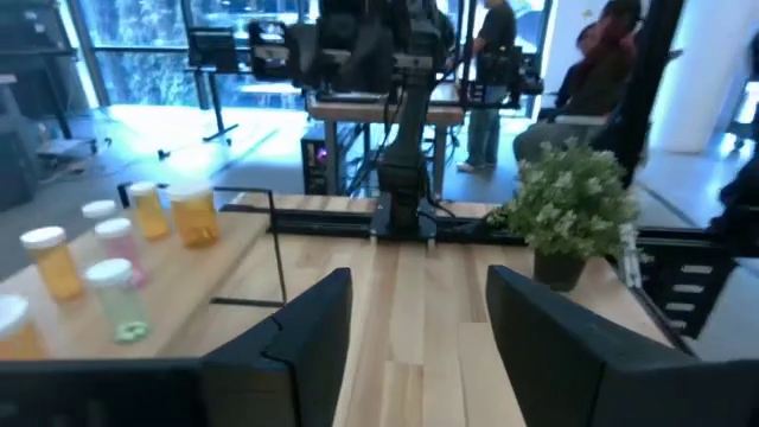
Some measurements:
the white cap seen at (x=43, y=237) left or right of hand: left
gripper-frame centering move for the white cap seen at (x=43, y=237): left: 0.289 m and down: 0.067 m
